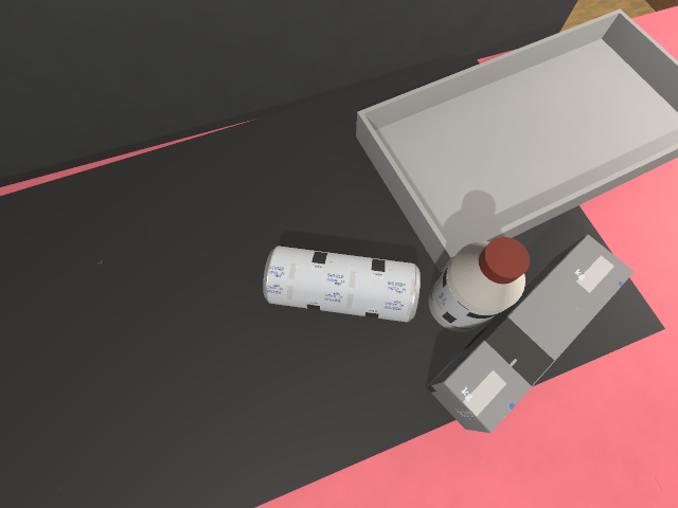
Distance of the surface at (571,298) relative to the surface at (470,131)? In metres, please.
0.22

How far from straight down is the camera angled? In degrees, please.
22

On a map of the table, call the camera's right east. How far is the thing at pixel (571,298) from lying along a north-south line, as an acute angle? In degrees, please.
49

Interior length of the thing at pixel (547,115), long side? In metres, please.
0.35

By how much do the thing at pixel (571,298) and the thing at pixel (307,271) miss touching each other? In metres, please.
0.05

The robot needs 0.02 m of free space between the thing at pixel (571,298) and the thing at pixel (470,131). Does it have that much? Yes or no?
Yes

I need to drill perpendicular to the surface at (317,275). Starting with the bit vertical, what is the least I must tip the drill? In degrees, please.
9

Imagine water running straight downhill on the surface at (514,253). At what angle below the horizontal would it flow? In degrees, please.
0

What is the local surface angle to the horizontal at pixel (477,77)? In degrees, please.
90

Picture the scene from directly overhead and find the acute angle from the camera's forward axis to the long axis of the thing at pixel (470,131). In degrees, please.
65

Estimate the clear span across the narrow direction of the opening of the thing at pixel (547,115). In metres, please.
0.17

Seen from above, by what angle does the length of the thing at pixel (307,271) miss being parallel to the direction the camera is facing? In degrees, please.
81

